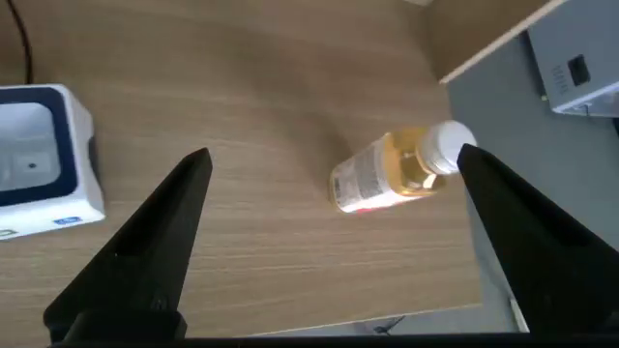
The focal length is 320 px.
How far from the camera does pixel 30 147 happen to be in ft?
0.722

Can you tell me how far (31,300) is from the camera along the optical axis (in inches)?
9.87

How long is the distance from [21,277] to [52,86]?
0.157m

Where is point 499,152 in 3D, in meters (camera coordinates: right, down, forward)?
(1.063, -0.115, 1.720)

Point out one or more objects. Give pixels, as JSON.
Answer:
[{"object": "yellow bottle", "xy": [397, 179]}, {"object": "counter", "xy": [242, 252]}]

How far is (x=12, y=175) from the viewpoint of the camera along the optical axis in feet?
0.702

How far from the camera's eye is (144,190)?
0.302 metres

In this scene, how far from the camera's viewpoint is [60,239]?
267 millimetres

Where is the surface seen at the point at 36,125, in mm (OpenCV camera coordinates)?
(-195, -34, 223)

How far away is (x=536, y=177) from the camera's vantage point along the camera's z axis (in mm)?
1766

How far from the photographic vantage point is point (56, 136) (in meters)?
0.226

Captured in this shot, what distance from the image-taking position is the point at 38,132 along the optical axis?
223mm
